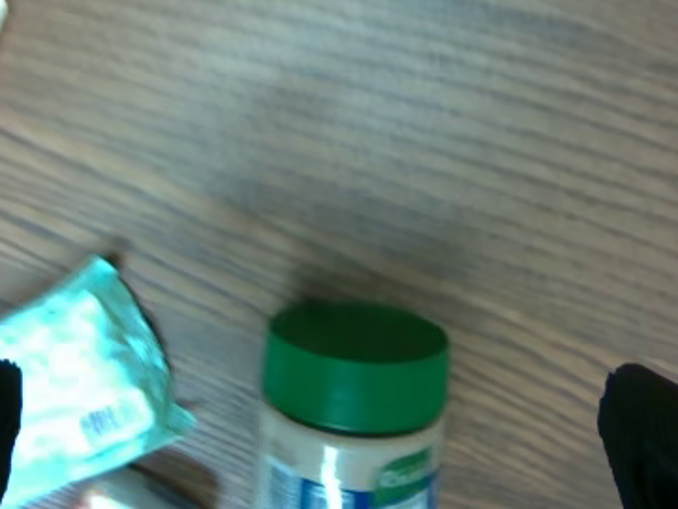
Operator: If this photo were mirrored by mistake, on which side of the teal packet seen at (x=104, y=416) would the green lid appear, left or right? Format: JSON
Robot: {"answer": "left"}
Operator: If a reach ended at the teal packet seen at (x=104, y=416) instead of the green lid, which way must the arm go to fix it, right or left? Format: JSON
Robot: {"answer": "right"}
